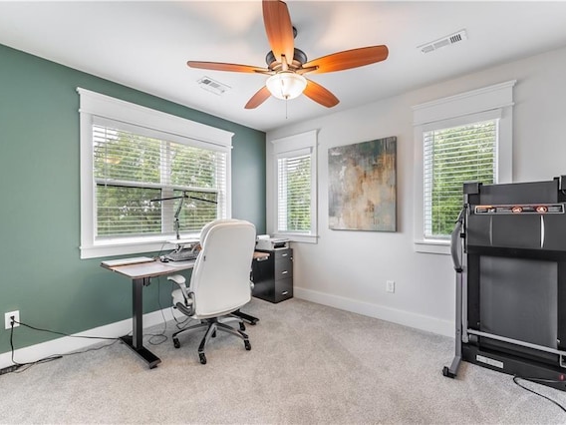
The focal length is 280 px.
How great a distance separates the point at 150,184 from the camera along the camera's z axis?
304 cm

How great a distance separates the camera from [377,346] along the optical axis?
2.53 m

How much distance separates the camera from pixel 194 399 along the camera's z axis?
1.79 meters

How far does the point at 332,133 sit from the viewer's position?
366 centimetres

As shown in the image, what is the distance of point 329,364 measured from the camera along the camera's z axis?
2.21 meters

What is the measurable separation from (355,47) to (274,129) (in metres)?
2.24

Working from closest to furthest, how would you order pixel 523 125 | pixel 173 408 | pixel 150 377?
pixel 173 408
pixel 150 377
pixel 523 125

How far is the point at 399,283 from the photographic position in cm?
309

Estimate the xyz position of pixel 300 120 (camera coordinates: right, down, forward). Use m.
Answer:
(0.24, -1.29, 3.92)

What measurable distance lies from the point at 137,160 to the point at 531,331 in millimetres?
3768

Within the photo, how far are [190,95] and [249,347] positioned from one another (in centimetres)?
264

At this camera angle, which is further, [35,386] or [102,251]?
[102,251]

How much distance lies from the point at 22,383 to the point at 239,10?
2.93m

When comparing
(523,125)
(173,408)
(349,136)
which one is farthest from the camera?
(349,136)

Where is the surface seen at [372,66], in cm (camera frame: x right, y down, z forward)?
(79, -129, 249)

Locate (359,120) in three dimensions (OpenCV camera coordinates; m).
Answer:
(0.92, -1.12, 3.41)

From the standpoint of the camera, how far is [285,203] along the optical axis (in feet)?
14.0

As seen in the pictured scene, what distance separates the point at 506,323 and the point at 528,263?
492mm

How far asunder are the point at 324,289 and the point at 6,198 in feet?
11.0

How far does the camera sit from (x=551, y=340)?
2.02 metres

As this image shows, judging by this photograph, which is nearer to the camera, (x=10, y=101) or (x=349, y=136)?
(x=10, y=101)

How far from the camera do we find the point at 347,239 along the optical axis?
3531mm
